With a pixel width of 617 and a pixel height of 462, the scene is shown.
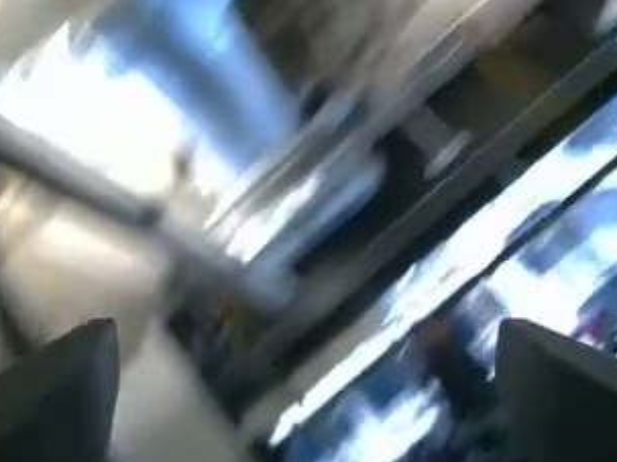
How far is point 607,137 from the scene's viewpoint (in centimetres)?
367.4

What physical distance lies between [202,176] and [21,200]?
3.699 ft

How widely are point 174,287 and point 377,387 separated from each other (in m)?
1.234

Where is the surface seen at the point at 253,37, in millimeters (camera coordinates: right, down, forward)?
(-270, -932, 3204)

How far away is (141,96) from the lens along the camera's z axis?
9.879 ft

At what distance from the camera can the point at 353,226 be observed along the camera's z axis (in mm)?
4091

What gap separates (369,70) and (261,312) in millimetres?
1569

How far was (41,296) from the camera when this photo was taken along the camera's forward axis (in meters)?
3.057

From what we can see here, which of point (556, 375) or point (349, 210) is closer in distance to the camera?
point (556, 375)

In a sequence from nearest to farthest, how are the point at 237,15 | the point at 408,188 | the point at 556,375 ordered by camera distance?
the point at 556,375 → the point at 237,15 → the point at 408,188

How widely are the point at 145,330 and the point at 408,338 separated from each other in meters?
1.441

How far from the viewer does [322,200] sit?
161.62 inches

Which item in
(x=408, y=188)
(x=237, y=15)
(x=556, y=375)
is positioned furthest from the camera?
(x=408, y=188)

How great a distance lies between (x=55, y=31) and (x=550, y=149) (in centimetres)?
266.0

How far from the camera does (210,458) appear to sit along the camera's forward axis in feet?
11.103

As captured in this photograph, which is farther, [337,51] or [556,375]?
[337,51]

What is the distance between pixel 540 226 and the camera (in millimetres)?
3742

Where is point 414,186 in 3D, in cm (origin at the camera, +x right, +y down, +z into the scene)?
(61.7, -26.4, 398.9)

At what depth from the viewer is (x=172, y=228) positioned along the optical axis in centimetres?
334.6

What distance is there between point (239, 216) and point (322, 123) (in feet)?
2.372

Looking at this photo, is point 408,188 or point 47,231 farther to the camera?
point 408,188

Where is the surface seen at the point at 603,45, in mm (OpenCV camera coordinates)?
(1587, -1000, 3694)

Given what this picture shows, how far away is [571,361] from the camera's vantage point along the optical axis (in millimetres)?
92
